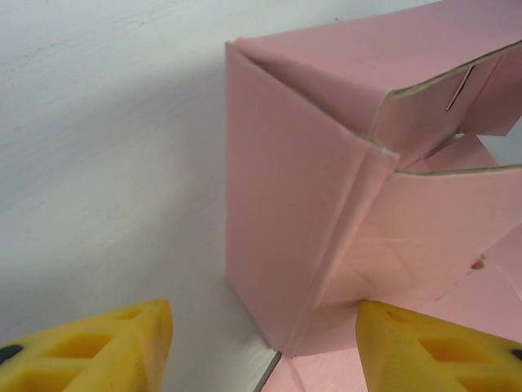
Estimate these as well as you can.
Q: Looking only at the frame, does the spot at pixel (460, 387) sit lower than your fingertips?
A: Yes
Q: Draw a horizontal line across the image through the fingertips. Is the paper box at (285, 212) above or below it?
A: Above
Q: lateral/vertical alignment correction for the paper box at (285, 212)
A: Right 0.005m and up 0.035m
